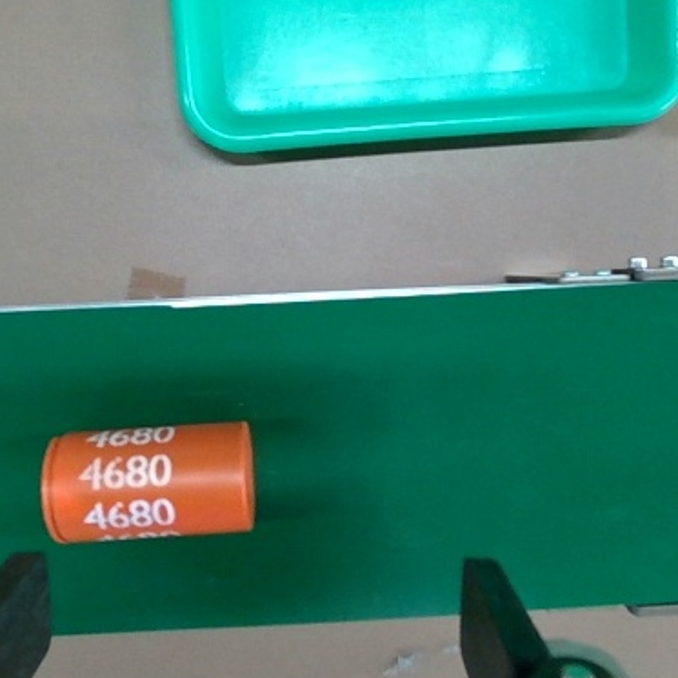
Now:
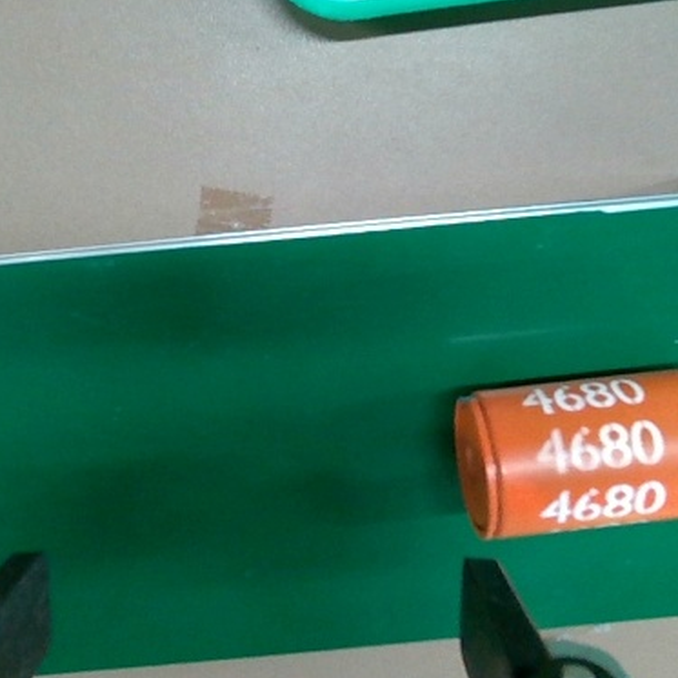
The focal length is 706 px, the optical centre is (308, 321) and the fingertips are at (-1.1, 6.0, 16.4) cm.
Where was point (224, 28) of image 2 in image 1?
[154, 152]
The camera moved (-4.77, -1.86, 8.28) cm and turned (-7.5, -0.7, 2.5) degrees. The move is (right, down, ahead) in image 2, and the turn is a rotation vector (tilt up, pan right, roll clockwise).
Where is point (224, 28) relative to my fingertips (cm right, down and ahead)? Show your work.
Match in image 1: (154, 152)
Lens distortion: small
Without the rotation = (154, 152) rotated by (7.5, 0.7, -2.5) degrees = (147, 58)
Shift in x = 147 - 224 = -77 px
Pixels from centre = 147 - 308 = -161 px
Depth = (focal length * move right - pixels from centre * move ahead) / shift = (706 * (-4.77) - (-161) * 8.28) / (-77) = (-3367.62 - (-1333.08)) / (-77) = -2034.54 / (-77) = 26.4 cm
Right of the camera = (x - centre x) * depth / focal length = (224 - 308) * 26.4 / 706 = -3.1 cm
Down from the camera = (y - centre y) * depth / focal length = (28 - 321) * 26.4 / 706 = -11.0 cm
Offset = (right, down, depth) - fingertips = (-3.1, -11.0, 26.4) - (-1.1, 6.0, 16.4) = (-2.0, -17.0, 10.0) cm
Between the fingers? no
